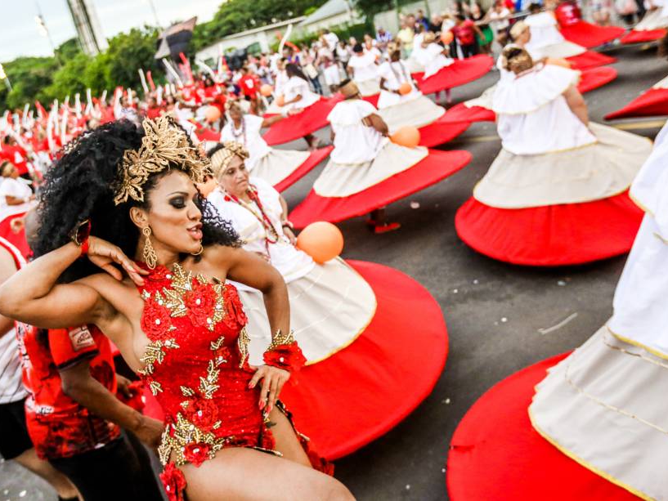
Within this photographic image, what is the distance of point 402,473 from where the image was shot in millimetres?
3483

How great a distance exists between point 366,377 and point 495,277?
231 cm

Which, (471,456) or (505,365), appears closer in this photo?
(471,456)

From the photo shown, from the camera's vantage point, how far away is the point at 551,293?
4.85 m

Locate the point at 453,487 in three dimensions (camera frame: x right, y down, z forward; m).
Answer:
(0.64, 1.27, 2.84)

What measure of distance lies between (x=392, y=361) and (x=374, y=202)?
3.19m

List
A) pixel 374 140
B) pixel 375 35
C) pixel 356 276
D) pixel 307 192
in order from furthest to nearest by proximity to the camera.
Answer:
pixel 375 35 > pixel 307 192 > pixel 374 140 > pixel 356 276

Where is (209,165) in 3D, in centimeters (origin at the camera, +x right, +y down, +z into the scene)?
(-54, -37, 232)

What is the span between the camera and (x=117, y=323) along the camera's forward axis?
6.62 ft

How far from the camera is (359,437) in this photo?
3.39 metres

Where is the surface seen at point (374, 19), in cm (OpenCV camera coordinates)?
(227, -1286, 2938)

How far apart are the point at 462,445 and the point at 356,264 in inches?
97.1

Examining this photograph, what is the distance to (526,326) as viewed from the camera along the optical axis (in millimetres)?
4539

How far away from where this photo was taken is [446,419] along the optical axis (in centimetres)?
379

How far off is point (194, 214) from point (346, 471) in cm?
235

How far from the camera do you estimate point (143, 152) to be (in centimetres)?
203

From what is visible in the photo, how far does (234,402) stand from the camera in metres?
2.08

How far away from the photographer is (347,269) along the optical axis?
14.8 ft

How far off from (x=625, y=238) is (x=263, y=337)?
3.34 meters

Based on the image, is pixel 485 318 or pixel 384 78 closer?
pixel 485 318

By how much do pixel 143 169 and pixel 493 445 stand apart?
2339 mm

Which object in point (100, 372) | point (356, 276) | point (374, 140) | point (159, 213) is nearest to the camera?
point (159, 213)
